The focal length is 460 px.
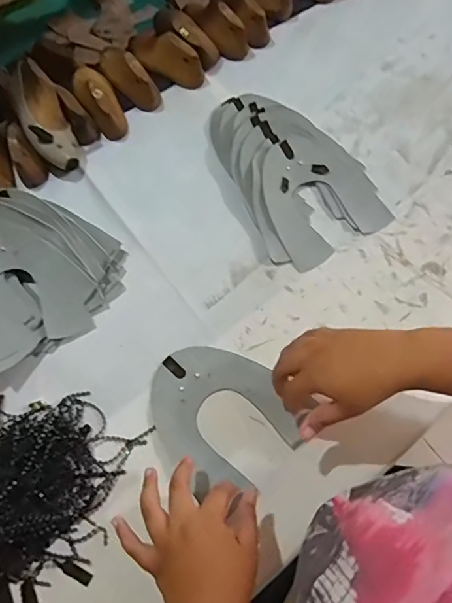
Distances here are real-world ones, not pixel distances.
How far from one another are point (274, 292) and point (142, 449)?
0.757 feet

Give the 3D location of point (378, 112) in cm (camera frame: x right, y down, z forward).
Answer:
(21.7, -26.8, 65.7)

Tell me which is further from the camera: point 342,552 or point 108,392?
point 108,392

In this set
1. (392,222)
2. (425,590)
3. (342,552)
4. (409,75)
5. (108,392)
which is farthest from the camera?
(409,75)

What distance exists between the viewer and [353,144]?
25.01 inches

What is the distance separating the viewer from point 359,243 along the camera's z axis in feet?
1.872

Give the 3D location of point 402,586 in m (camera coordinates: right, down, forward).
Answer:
(0.080, 0.129, 0.210)

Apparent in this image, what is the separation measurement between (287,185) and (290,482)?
1.176ft

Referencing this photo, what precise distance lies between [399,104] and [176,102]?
0.324 m

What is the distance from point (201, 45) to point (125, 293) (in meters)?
0.389

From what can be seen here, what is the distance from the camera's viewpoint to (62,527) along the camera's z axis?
1.471ft

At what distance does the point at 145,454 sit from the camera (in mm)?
480

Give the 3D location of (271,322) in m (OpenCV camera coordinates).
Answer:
(0.053, 0.024, 0.538)

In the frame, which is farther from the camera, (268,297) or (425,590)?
(268,297)

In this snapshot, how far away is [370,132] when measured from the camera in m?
0.644

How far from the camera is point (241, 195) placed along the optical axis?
607 mm

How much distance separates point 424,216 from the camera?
582 millimetres

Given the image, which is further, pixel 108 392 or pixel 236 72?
pixel 236 72

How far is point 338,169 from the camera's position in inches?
23.90

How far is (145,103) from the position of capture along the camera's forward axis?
662 millimetres

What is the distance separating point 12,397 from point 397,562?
0.433 m

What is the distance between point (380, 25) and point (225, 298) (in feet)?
1.751

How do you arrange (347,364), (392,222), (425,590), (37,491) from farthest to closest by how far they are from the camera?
1. (392,222)
2. (37,491)
3. (347,364)
4. (425,590)
